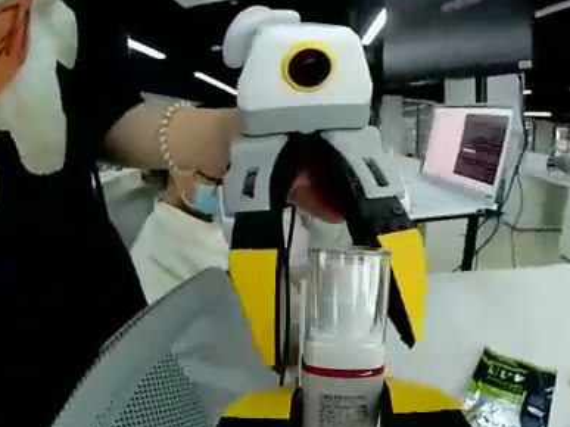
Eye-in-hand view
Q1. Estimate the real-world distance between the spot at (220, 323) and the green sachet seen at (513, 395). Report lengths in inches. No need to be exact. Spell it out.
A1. Thirteen inches.

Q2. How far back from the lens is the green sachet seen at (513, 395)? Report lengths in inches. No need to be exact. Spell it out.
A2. Nine inches.

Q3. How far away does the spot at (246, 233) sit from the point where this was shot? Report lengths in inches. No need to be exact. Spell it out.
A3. Five inches.

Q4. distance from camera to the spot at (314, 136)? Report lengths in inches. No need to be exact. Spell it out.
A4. Seven inches.

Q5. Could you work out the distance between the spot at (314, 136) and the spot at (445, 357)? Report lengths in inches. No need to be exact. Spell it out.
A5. Fourteen inches.

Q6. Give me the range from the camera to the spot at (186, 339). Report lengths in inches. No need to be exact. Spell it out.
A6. Nine inches.

